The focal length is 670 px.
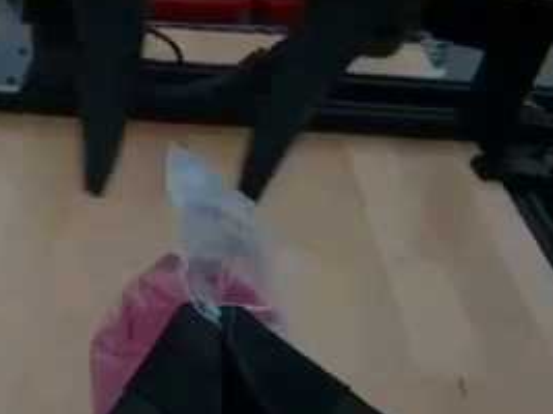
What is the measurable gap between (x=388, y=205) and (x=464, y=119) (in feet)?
0.45

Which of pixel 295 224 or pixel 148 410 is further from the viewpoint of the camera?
pixel 295 224

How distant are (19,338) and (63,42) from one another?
0.26 m

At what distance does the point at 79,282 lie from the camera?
406 mm

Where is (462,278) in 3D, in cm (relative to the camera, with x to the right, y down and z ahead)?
(12.0, 4.8, 47.0)

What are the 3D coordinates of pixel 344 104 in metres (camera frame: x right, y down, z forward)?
(0.056, -0.089, 0.601)

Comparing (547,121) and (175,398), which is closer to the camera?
(175,398)

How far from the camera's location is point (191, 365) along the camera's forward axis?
0.08 meters

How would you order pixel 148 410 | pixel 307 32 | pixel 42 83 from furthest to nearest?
pixel 42 83 > pixel 307 32 > pixel 148 410

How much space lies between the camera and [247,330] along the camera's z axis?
0.10 m

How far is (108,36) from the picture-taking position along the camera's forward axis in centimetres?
16.3

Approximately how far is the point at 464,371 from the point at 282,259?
0.421ft

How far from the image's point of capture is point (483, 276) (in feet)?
1.56

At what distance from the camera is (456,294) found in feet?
1.50

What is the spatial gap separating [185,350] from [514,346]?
38.2cm

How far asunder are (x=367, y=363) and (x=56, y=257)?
0.664 feet

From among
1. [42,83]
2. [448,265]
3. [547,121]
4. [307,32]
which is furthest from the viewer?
[547,121]

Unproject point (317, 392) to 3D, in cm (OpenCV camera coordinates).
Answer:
(0.4, 2.1, 7.6)

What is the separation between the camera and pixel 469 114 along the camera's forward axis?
1.994ft

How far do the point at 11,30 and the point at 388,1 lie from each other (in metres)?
0.52

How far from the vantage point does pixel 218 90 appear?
563mm

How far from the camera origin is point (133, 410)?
6.8cm

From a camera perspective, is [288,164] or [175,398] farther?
[288,164]
